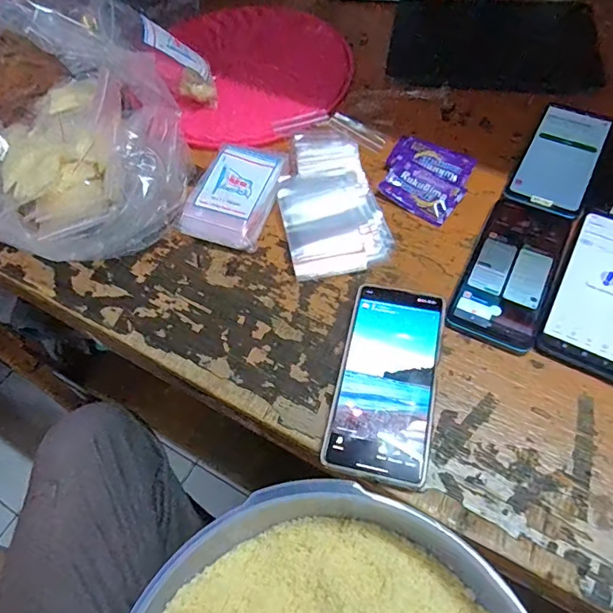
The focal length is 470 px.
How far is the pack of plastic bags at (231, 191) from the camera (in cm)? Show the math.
Endpoints: (252, 149), (213, 243)
Actual span ≈ 10.7 cm
Span in the image = sqrt((252 - 213)^2 + (243 - 149)^2) = 102 px
Distance from the camera = focal length * actual span / span in the image = 470 * 10.7 / 102 = 49.3 cm
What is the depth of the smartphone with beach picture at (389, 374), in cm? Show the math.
Endpoints: (408, 290), (370, 479)
Actual span ≈ 16.0 cm
Span in the image = sqrt((408 - 370)^2 + (479 - 290)^2) = 193 px
Distance from the camera = focal length * actual span / span in the image = 470 * 16.0 / 193 = 39.0 cm
